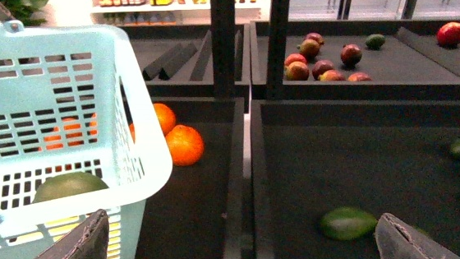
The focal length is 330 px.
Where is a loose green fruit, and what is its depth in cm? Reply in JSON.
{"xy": [347, 223], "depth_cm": 55.1}
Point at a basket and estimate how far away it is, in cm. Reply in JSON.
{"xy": [59, 138], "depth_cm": 48.5}
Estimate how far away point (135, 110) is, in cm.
31.1
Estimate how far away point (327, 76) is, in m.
1.022
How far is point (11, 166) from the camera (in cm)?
47.3
